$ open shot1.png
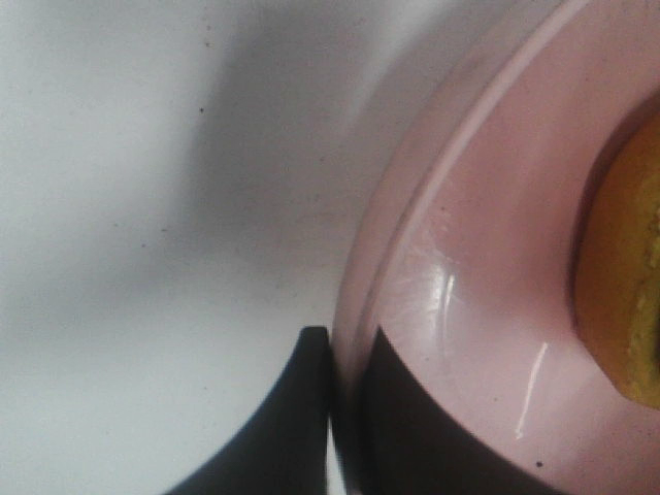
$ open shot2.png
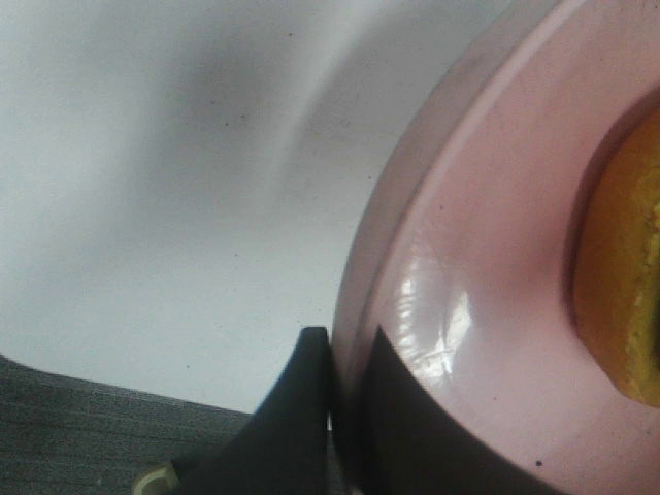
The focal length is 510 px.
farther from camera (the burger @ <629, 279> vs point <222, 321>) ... point <222, 321>
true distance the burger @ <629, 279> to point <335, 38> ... 12.6 cm
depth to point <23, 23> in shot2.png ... 14.5 cm
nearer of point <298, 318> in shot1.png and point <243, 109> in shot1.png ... point <243, 109> in shot1.png
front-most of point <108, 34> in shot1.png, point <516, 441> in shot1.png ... point <108, 34> in shot1.png
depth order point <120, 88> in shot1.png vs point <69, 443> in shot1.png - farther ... point <69, 443> in shot1.png
